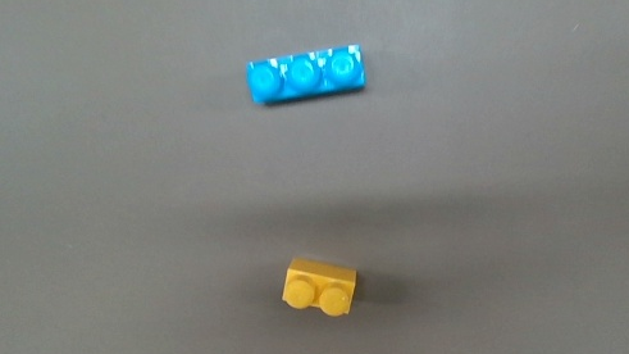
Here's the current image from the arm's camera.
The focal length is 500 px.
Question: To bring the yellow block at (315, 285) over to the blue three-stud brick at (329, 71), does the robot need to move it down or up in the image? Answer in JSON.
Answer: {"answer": "up"}

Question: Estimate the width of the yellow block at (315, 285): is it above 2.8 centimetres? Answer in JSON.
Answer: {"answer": true}

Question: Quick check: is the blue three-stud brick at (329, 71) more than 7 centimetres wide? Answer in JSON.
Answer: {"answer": false}

